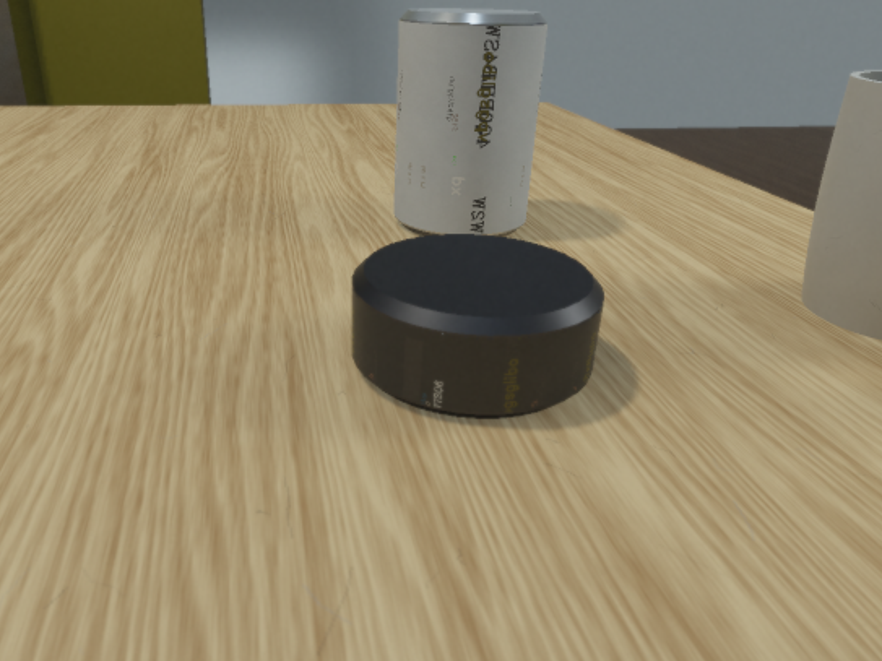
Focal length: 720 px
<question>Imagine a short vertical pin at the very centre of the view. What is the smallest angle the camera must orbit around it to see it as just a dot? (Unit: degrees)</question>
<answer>64 degrees.</answer>
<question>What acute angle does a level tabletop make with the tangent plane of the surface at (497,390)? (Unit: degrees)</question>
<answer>90 degrees.</answer>
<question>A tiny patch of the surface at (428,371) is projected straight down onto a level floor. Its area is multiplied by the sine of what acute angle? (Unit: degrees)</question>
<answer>0 degrees.</answer>
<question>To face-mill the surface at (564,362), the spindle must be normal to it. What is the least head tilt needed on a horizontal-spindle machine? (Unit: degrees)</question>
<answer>0 degrees.</answer>
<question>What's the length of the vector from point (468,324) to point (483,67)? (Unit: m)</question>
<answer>0.18 metres.</answer>
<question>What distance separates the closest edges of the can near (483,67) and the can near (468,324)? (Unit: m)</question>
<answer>0.09 metres.</answer>
